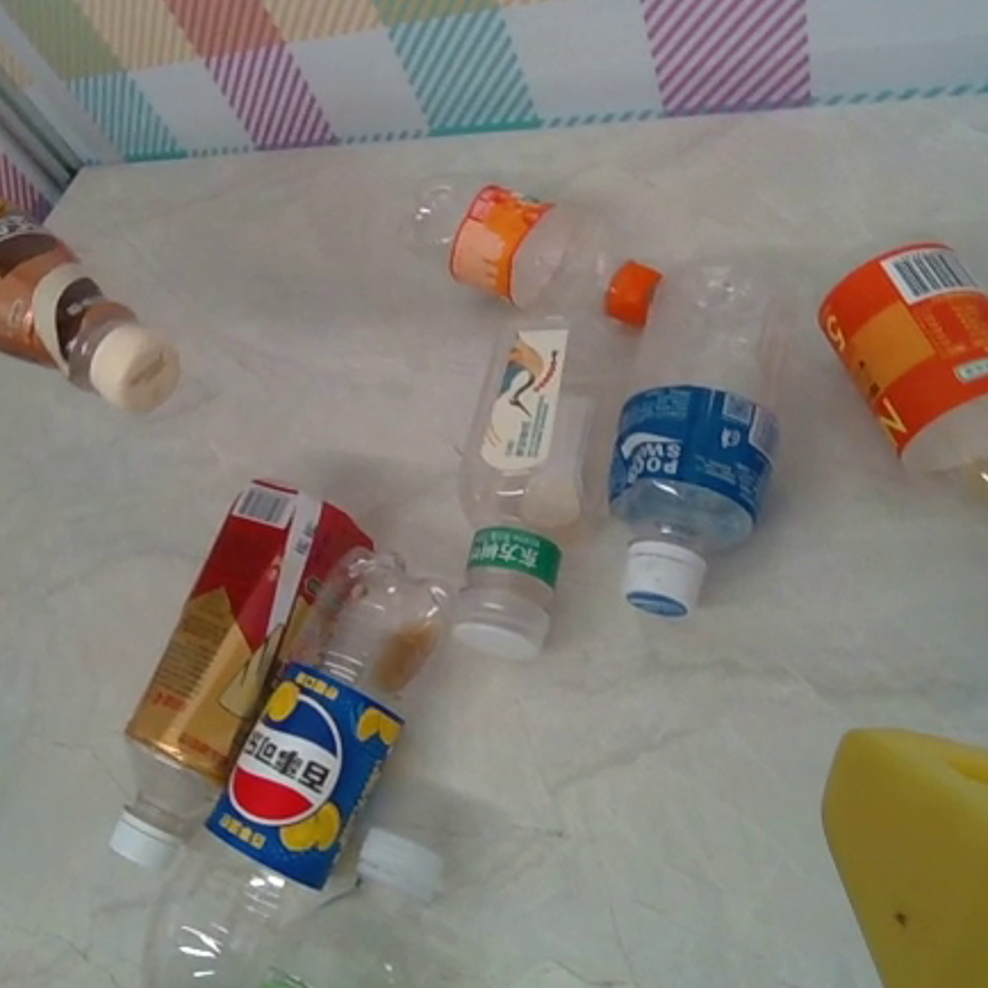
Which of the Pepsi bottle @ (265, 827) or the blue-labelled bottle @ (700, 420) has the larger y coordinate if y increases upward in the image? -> the blue-labelled bottle
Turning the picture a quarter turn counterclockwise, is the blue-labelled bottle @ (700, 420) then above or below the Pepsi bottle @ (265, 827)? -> above
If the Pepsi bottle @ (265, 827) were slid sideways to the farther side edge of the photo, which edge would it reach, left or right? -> right
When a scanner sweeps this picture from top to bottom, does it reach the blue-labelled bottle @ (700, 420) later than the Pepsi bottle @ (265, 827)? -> no
